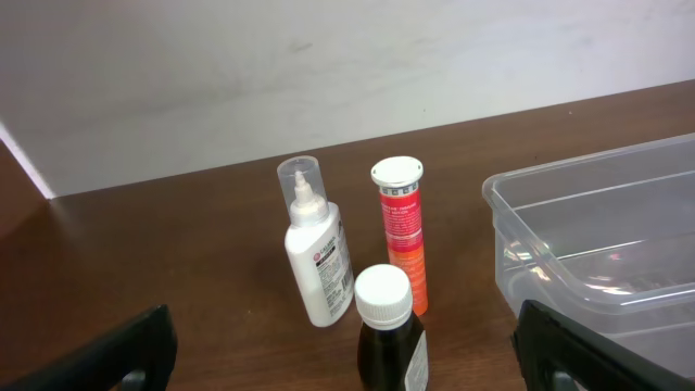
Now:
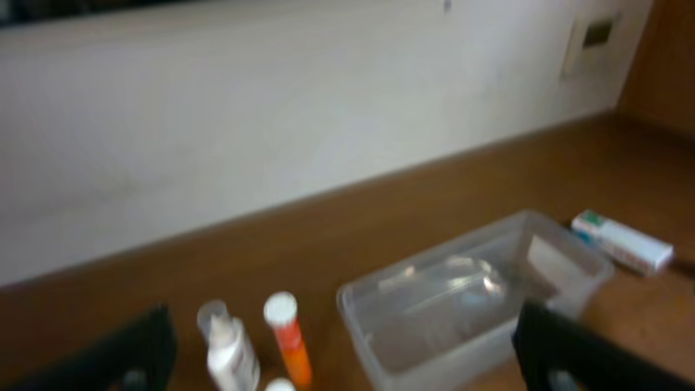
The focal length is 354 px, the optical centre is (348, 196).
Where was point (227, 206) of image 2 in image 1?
[337, 127]
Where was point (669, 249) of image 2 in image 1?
out of view
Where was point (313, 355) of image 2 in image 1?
[430, 286]
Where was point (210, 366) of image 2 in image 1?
[288, 247]
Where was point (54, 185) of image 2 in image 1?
[171, 80]
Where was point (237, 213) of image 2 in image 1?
[348, 137]
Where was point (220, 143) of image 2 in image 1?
[337, 43]
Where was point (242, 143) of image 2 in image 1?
[362, 45]
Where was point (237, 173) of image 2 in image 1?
[352, 84]
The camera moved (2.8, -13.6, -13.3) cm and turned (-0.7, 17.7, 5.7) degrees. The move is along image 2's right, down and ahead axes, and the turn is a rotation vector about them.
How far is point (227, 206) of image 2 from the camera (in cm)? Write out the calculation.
Same point in image 1: (337, 127)
Lens distortion: small
With the camera's turn undone = (337, 127) rotated by (0.7, -17.7, -5.7) degrees = (215, 125)
Disparity in y = 125 - 206 = -81 px
Pixels from centre = 125 - 196 = -71 px
Depth = (focal length * move down - pixels from centre * move ahead) / disparity = (354 * (-13.6) - (-71) * (-13.3)) / (-81) = (-4814.4 - 944.3) / (-81) = -5758.7 / (-81) = 71.1 cm
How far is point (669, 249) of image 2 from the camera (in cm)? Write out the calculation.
Same point in image 1: out of view, so can't triangulate
Estimated depth: about 51.5 cm
